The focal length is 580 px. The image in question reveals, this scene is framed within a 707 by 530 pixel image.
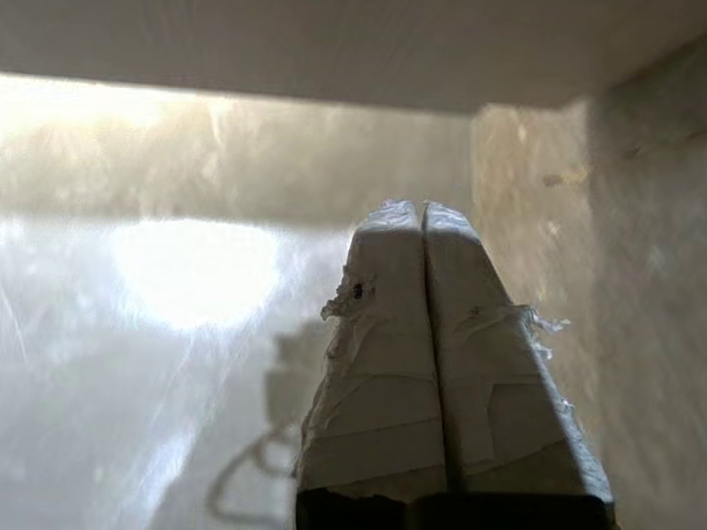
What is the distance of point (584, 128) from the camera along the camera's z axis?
38.4 cm

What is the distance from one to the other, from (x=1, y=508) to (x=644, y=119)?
0.573m

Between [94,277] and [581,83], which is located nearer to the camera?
[581,83]

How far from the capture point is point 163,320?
525 mm

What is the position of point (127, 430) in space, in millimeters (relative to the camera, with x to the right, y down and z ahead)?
(-199, 147, 514)

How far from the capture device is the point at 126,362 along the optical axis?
1.697 feet

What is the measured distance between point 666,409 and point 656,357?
2.7 cm

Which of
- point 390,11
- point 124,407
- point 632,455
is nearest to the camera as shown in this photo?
point 390,11

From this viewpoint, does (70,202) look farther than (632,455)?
Yes

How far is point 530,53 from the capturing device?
0.303 meters

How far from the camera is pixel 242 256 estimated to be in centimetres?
54.1

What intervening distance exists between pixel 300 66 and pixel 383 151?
0.833ft

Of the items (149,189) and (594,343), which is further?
(149,189)

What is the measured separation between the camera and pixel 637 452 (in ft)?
1.052

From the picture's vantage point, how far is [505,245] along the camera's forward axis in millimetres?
512

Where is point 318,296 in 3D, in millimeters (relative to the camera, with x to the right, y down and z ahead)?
(-33, 30, 554)

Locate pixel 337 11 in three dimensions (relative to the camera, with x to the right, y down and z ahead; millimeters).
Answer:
(-7, -118, 266)

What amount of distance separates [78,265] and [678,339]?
18.50 inches

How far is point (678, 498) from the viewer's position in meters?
0.287

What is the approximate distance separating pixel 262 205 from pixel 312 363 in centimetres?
15.8

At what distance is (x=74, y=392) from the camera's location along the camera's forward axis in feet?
1.669

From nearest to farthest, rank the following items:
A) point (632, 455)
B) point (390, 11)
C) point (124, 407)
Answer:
point (390, 11)
point (632, 455)
point (124, 407)

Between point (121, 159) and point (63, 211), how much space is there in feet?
0.223
